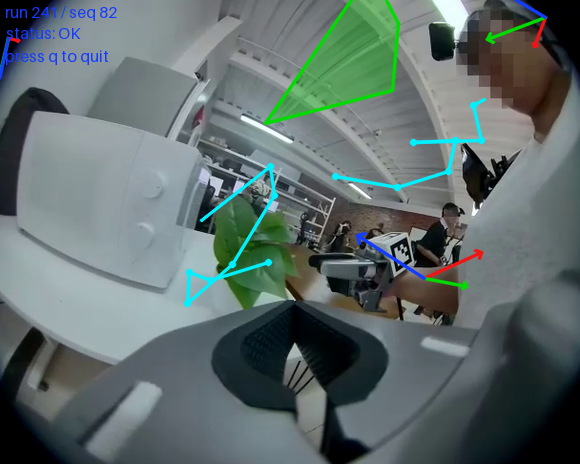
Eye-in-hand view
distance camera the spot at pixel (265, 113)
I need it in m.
2.60 m.
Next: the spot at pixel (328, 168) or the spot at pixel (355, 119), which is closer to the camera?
The nearer one is the spot at pixel (355, 119).
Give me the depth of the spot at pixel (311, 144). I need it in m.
It's about 3.39 m away.
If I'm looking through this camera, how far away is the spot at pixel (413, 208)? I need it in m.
I'd say 3.50 m.
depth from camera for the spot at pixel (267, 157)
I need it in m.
It's 4.05 m away.
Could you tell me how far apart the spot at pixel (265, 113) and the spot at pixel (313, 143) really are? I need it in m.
Roughly 1.37 m in a straight line.
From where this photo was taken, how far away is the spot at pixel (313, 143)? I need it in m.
Roughly 3.32 m from the viewpoint.
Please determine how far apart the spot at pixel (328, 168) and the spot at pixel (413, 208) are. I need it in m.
2.83 m or so.
